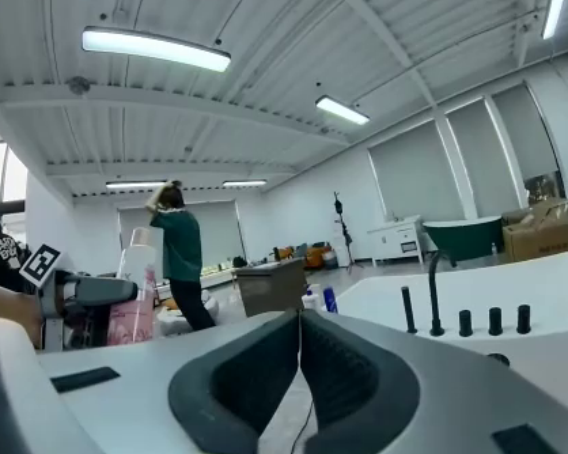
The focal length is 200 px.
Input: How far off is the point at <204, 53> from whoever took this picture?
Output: 4 feet
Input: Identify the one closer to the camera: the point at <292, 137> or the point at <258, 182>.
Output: the point at <292, 137>
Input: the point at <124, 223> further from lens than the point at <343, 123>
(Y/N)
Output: Y
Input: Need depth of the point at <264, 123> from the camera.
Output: 9 feet
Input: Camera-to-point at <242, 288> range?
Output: 9 feet
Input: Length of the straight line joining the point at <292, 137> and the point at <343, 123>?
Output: 3 feet
